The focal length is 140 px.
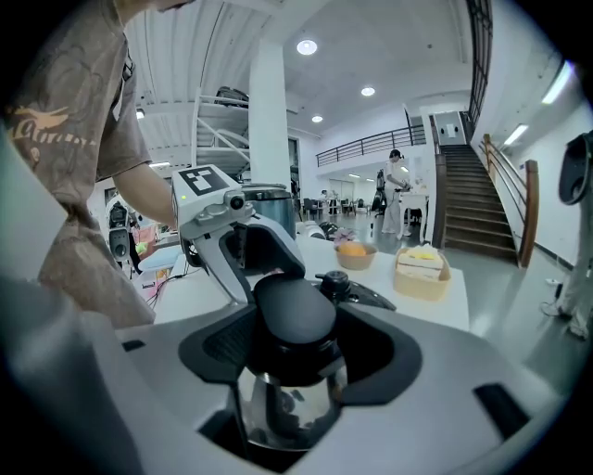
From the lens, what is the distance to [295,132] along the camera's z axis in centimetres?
627.1

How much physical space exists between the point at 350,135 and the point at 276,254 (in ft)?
25.596

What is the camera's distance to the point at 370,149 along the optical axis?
526.7cm

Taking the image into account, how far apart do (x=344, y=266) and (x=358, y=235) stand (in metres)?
2.472

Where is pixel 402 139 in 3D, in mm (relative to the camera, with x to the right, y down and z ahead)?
(4328, -3821, 4210)

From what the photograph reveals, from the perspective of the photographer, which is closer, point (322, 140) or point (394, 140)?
point (394, 140)

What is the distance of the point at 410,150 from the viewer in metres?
3.970

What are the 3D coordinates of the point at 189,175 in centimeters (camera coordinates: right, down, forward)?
(-14.0, -7.6, 14.9)

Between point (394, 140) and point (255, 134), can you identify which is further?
point (394, 140)

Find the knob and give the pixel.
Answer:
[335,287]

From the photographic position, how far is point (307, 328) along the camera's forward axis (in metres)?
0.078

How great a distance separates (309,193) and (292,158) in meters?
2.017

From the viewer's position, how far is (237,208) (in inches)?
6.77

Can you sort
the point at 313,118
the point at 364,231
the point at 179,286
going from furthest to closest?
the point at 313,118 > the point at 364,231 > the point at 179,286

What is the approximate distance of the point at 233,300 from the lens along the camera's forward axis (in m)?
0.107

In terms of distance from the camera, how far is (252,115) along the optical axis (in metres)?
0.913

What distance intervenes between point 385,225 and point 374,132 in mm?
5238

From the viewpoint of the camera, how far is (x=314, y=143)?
6963mm

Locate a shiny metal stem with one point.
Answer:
(285,402)
